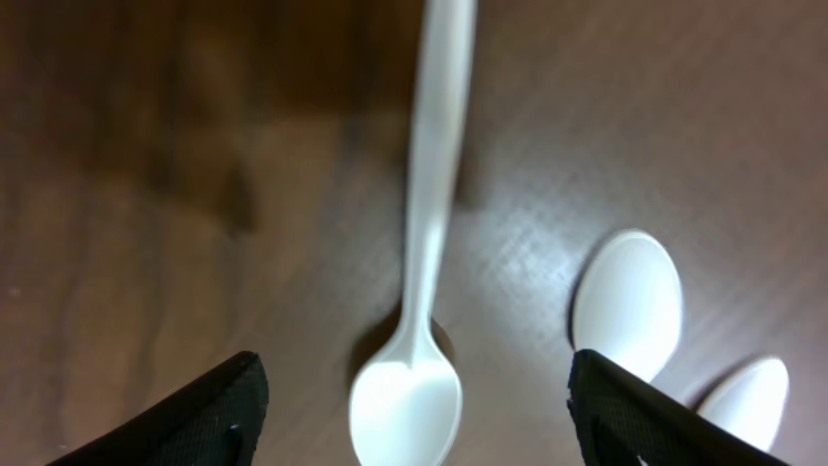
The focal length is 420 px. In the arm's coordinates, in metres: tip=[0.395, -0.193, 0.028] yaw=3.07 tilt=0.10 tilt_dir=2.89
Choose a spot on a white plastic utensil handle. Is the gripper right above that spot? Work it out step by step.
White plastic utensil handle: pixel (444, 70)
Where the gripper would land: (398, 289)
Offset right in the image ≈ 0.011 m
Offset up in the image ≈ 0.064 m
Image right, in the arm's axes = (cos(yaw), sin(yaw)) = (cos(3.07), sin(3.07)) = (-0.997, 0.072)
Image up, in the arm's axes = (-sin(yaw), cos(yaw)) = (-0.072, -0.997)
Move = offset right × image right + offset up × image up = 0.011 × (-0.997, 0.072) + 0.064 × (-0.072, -0.997) = (-0.016, -0.063) m
New position = tip + move = (0.395, -0.193) + (-0.016, -0.063) = (0.379, -0.256) m
Length of the move = √((-0.016)² + (-0.063)²) = 0.065 m
Lined up (within 0.02 m)? 0.065 ≥ 0.02, so no
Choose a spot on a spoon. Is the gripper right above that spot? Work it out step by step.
Spoon: pixel (406, 392)
Where the gripper would land: (398, 289)
Offset right in the image ≈ 0.002 m
Offset up in the image ≈ -0.042 m
Image right, in the arm's axes = (cos(yaw), sin(yaw)) = (cos(3.07), sin(3.07)) = (-0.997, 0.072)
Image up, in the arm's axes = (-sin(yaw), cos(yaw)) = (-0.072, -0.997)
Move = offset right × image right + offset up × image up = 0.002 × (-0.997, 0.072) + (-0.042) × (-0.072, -0.997) = (0.001, 0.042) m
New position = tip + move = (0.395, -0.193) + (0.001, 0.042) = (0.396, -0.151) m
Length of the move = √(0.001² + 0.042²) = 0.042 m
Lined up (within 0.02 m)? 0.042 ≥ 0.02, so no
